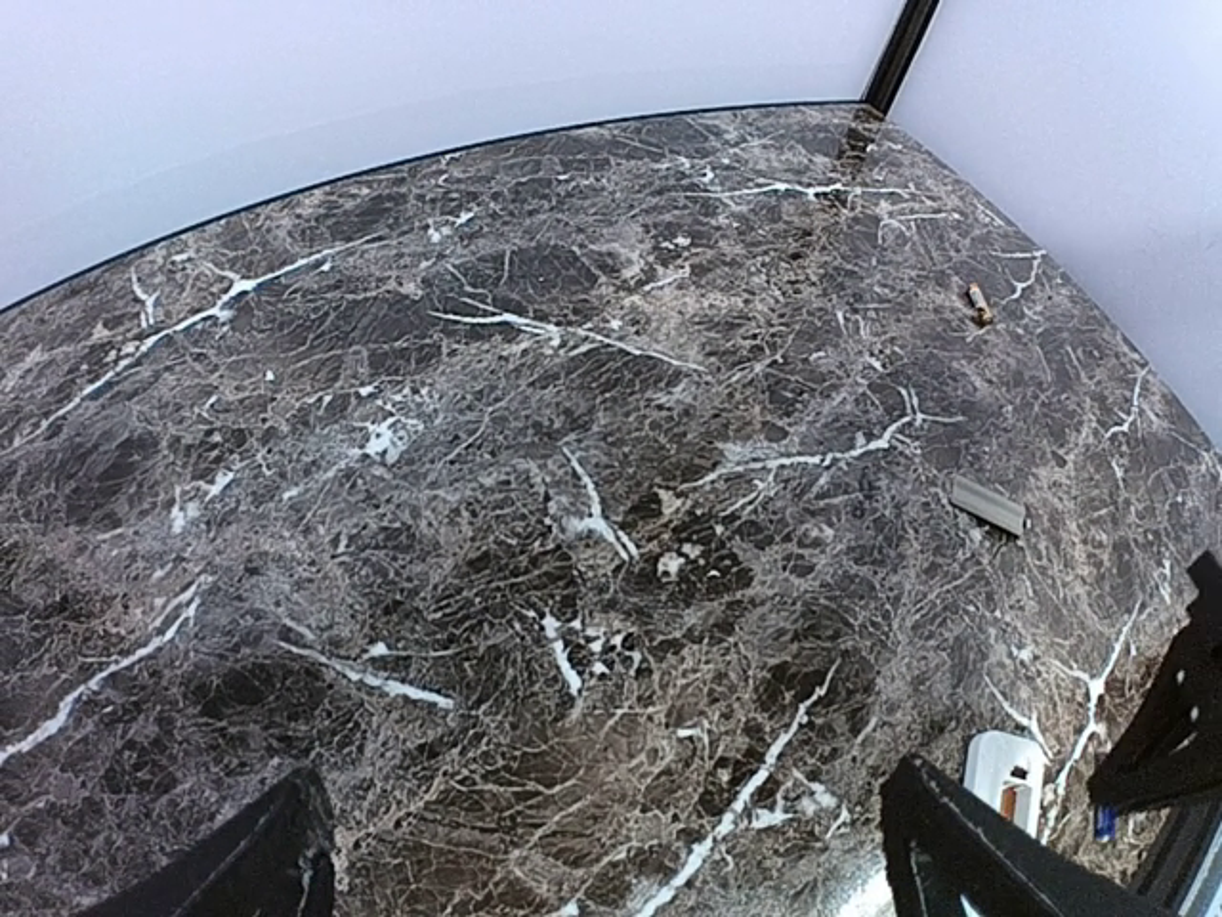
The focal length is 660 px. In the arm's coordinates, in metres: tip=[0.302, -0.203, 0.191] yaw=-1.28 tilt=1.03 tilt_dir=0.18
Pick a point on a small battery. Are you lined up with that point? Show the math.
Small battery: pixel (1104, 816)
Spot straight below the gripper: (530, 838)
Gap right in the picture ≈ 0.227 m
Gap up in the picture ≈ -0.026 m (as if seen from straight overhead; perspective puts the point's pixel above the landing spot)
Picture right, in the arm's axes = (cos(yaw), sin(yaw)) = (cos(-1.28), sin(-1.28)) = (0.287, -0.958)
Picture up, in the arm's axes = (-sin(yaw), cos(yaw)) = (0.958, 0.287)
Move = gap right × picture right + gap up × picture up = 0.227 × (0.287, -0.958) + (-0.026) × (0.958, 0.287) = (0.040, -0.225) m
New position = tip + move = (0.302, -0.203) + (0.040, -0.225) = (0.342, -0.428) m
Distance to move = √(0.040² + (-0.225)²) = 0.229 m
Lined up (within 0.02 m)? 0.229 ≥ 0.02, so no
